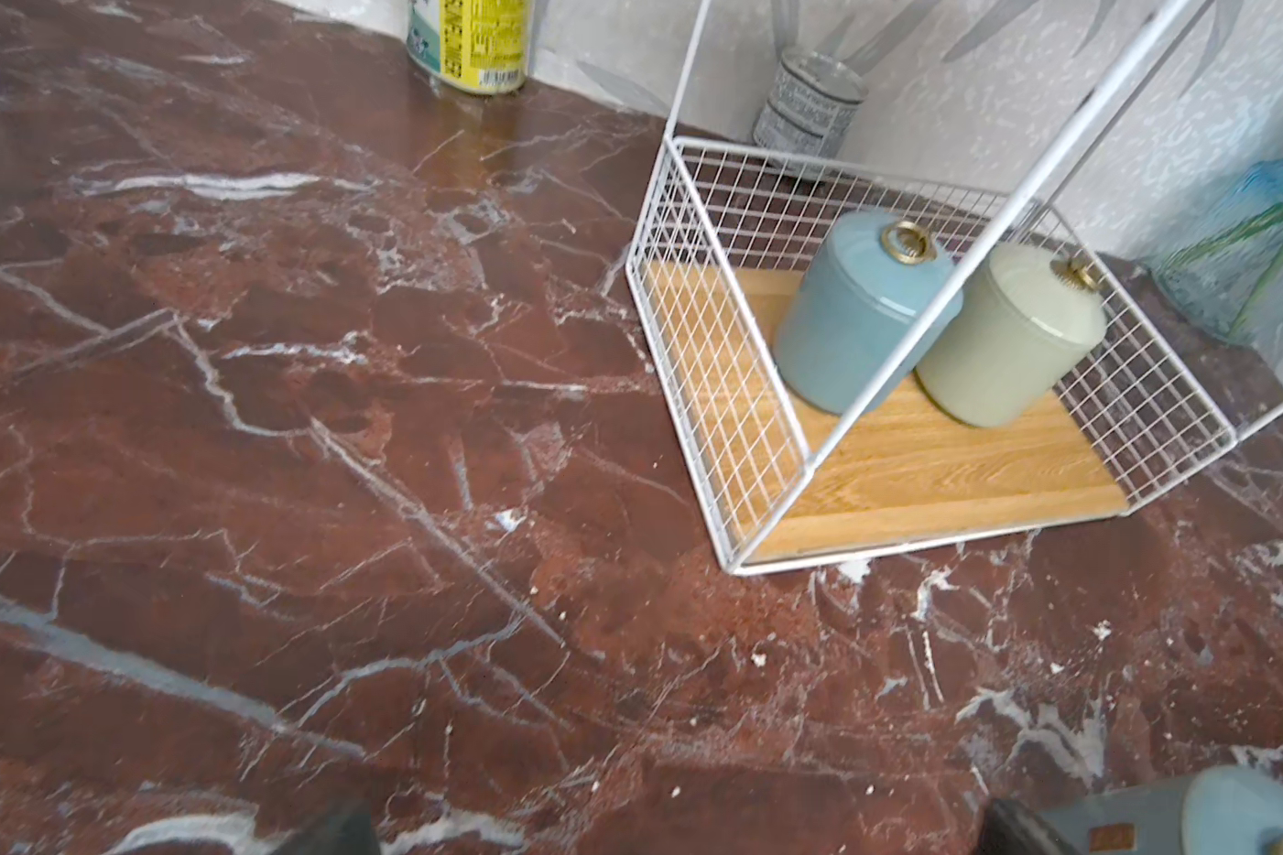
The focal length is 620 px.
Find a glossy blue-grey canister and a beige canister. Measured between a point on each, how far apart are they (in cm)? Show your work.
Glossy blue-grey canister: at (883, 267), depth ≈ 29.0 cm
Beige canister: at (1029, 325), depth ≈ 32.1 cm
Difference across the image ≈ 8.9 cm
Depth difference = 32.1 - 29.0 = 3.1 cm
Straight-line distance = √(difference across the image² + depth difference²) = √(8.9² + 3.1²) = 9.4 cm
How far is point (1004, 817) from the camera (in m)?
0.089
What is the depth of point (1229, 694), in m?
0.355
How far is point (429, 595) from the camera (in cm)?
24.0
